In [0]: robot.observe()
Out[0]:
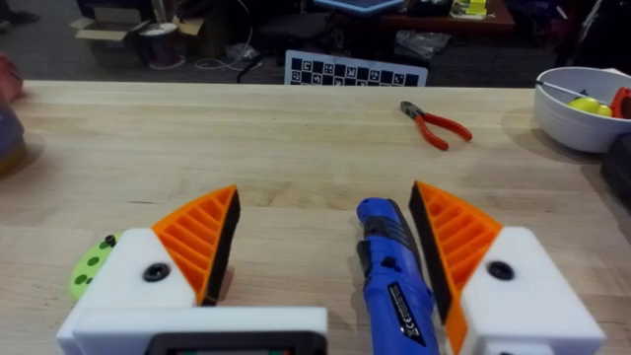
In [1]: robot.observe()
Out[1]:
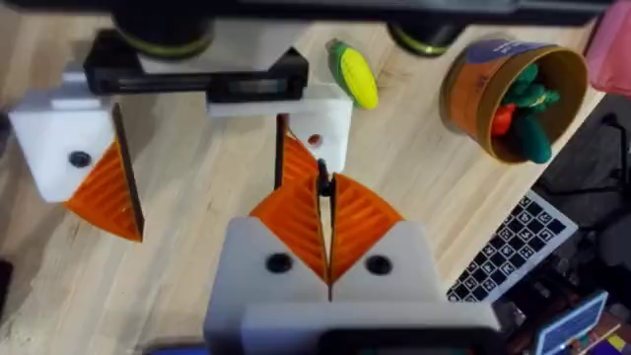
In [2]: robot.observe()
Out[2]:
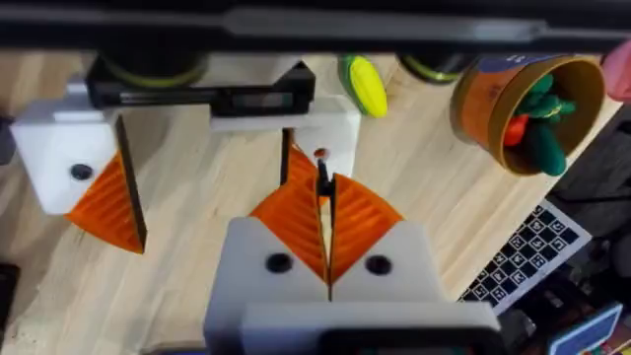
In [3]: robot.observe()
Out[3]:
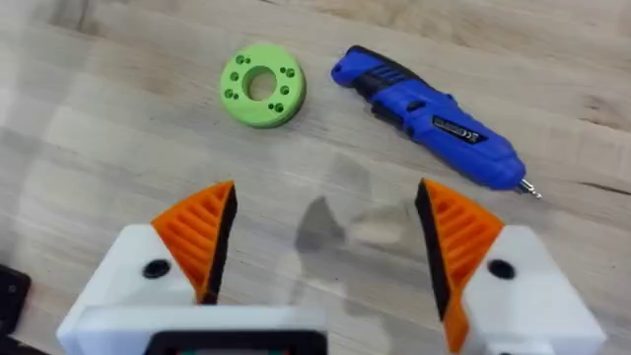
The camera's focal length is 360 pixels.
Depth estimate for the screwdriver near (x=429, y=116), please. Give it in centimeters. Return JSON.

{"result_cm": 32.9}

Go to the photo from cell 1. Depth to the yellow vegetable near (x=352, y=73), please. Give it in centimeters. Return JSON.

{"result_cm": 38.0}

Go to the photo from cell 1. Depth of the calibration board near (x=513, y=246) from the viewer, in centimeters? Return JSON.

{"result_cm": 155.1}

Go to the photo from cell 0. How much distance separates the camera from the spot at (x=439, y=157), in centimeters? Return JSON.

{"result_cm": 47.6}

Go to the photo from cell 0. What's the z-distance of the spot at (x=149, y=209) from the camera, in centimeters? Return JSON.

{"result_cm": 40.9}

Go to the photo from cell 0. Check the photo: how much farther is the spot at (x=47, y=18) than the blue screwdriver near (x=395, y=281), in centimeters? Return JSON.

{"result_cm": 403.5}

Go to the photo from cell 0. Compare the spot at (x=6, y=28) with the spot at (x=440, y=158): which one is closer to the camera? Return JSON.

{"result": "spot at (x=440, y=158)"}

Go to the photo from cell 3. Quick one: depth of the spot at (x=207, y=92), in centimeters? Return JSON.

{"result_cm": 40.7}

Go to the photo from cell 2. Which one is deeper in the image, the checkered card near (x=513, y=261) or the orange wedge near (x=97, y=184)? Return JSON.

{"result": "checkered card"}

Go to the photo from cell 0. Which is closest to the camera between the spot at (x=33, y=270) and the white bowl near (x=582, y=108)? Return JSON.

{"result": "spot at (x=33, y=270)"}

